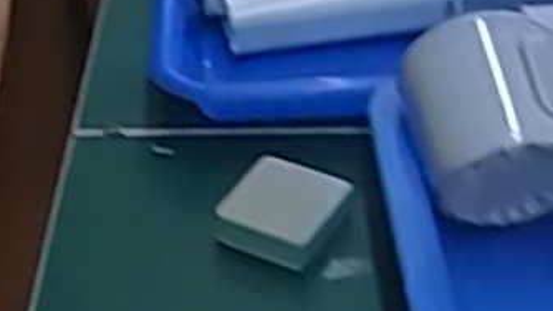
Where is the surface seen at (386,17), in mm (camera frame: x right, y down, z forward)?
(50, -63, 519)

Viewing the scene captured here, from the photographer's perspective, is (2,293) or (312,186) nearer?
(312,186)

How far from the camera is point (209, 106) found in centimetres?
47.7

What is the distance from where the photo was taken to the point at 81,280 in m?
0.411

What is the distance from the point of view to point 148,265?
42.4 cm

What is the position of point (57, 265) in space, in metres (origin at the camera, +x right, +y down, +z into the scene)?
(-0.081, 0.041, 0.416)

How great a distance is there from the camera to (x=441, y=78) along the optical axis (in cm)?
41.4

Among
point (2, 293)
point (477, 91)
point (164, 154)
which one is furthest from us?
point (2, 293)

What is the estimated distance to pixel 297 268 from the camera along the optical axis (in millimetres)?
416

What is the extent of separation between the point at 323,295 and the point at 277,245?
0.024 m

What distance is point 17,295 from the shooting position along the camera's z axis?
0.760 meters

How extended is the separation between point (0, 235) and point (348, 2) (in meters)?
0.341

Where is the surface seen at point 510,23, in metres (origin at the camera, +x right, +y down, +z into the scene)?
(0.082, -0.046, 0.409)

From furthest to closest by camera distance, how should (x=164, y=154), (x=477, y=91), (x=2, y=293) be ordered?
(x=2, y=293), (x=164, y=154), (x=477, y=91)

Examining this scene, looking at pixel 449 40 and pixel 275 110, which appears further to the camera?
pixel 275 110

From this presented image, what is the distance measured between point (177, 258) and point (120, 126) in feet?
0.267

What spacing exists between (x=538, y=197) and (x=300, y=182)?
0.088 metres

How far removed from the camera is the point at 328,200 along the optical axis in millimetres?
440

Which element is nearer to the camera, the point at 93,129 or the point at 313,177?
the point at 313,177

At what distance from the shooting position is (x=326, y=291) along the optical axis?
413 millimetres

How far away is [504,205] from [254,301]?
0.316ft

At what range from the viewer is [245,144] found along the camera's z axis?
474mm
